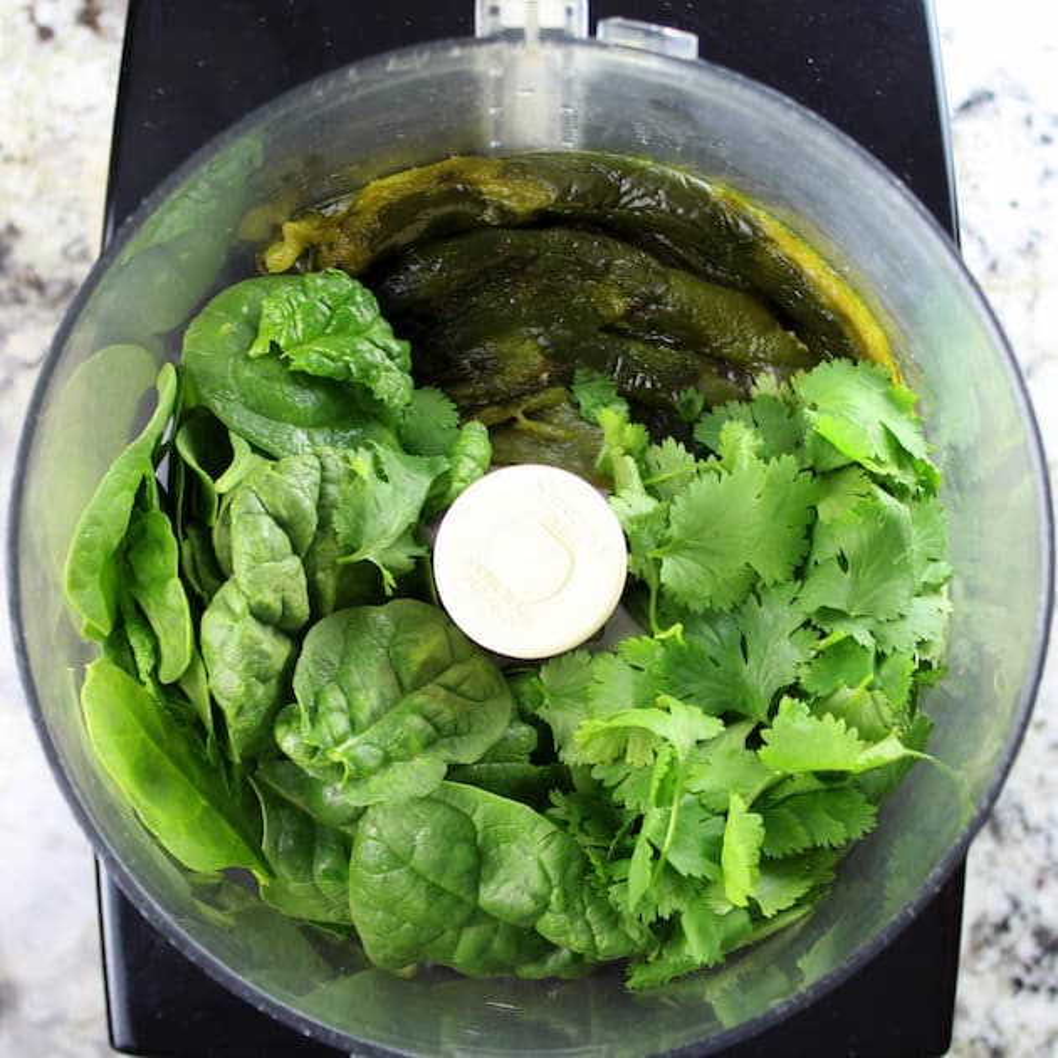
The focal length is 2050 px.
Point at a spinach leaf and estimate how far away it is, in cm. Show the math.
Location: (477, 887)
Endpoints: (353, 857), (645, 937)
Size in the image = sqrt((645 - 353)^2 + (937 - 857)^2) = 303 px
Real size: about 6.7 cm
Depth = focal length * real size / size in the image = 2050 * 6.7 / 303 = 45.3 cm
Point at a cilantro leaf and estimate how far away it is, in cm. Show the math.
Location: (736, 531)
Endpoints: (669, 591), (805, 474)
Size in the image = sqrt((805 - 669)^2 + (591 - 474)^2) = 179 px
Real size: about 4.0 cm
Depth = focal length * real size / size in the image = 2050 * 4.0 / 179 = 45.8 cm
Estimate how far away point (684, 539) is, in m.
0.465
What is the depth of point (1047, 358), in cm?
57.8
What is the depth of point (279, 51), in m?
0.512
